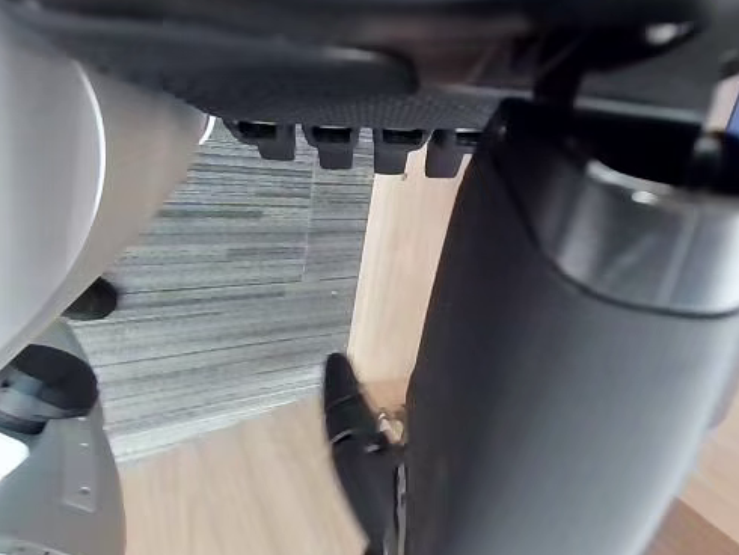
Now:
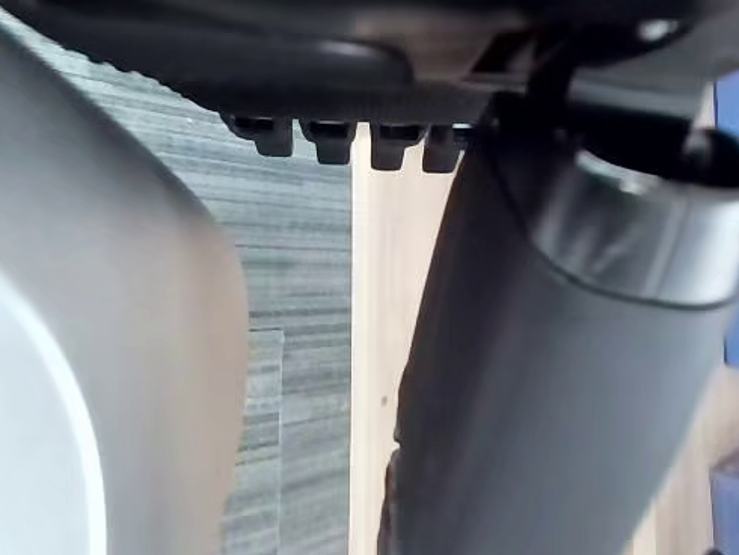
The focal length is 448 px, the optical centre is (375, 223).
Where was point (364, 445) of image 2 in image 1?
[382, 211]
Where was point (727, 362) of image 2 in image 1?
hidden
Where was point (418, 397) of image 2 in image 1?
on the gripper
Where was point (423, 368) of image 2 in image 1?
on the gripper
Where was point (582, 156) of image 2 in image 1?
on the gripper
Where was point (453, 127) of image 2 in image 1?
on the gripper
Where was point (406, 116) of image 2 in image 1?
on the gripper
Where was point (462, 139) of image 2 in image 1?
on the gripper
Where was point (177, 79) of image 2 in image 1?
on the gripper
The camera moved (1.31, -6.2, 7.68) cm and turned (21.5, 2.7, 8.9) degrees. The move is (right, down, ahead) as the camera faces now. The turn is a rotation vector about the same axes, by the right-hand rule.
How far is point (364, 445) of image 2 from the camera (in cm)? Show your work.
Same point in image 1: (382, 211)
Lens distortion: small
Without the rotation = (382, 211) rotated by (-21.5, -2.7, -8.9) degrees = (372, 386)
Disparity in y = 386 − 445 = -59 px
Pixels from centre = 386 − 223 = 163 px
Depth = (focal length × move down − pixels from centre × move ahead) ÷ disparity = (448 × (-6.2) − 163 × 7.68) ÷ (-59) = (-2777.6 − 1251.84) ÷ (-59) = -4029.44 ÷ (-59) = 68.3 cm
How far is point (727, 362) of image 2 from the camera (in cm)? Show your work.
Same point in image 1: hidden, so can't triangulate
Depth by eye ≈ 40.0 cm
